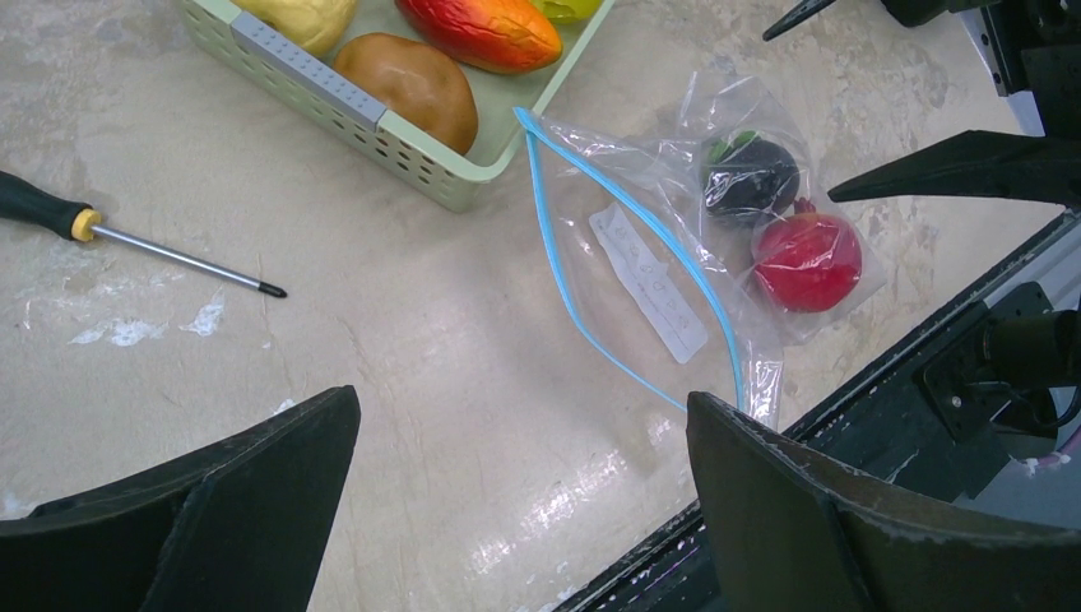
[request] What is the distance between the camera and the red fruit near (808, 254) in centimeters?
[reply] 37.7 centimeters
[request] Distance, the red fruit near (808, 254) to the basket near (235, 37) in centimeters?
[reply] 36.3 centimeters
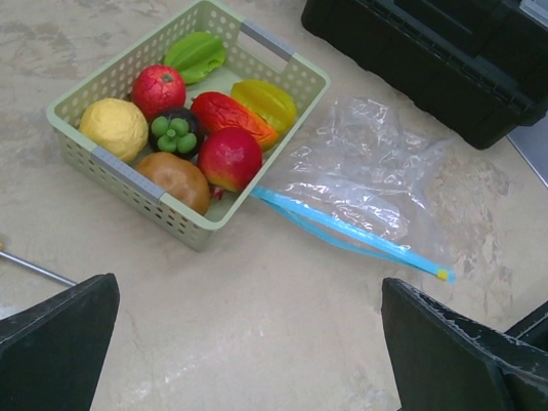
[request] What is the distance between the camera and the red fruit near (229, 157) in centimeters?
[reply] 48.8 centimeters
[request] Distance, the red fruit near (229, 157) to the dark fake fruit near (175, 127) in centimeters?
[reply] 6.7 centimeters
